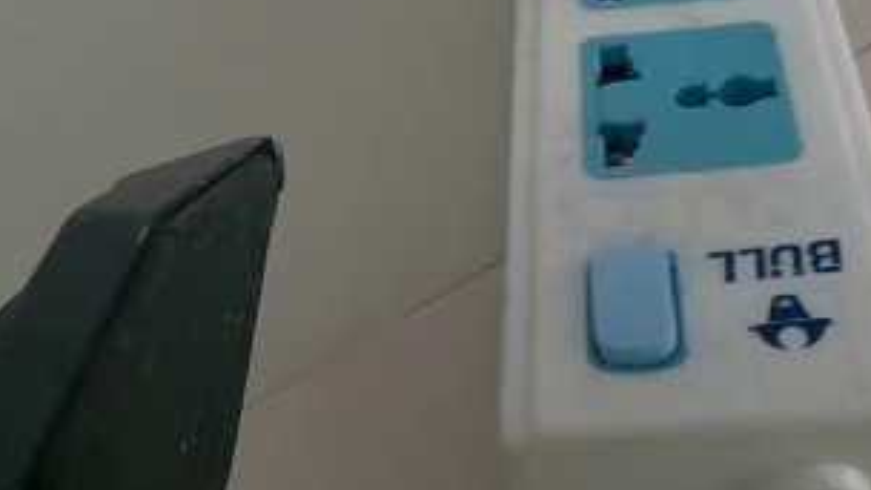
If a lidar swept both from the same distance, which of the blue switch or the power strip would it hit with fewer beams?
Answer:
The blue switch
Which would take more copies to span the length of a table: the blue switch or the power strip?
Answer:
The blue switch
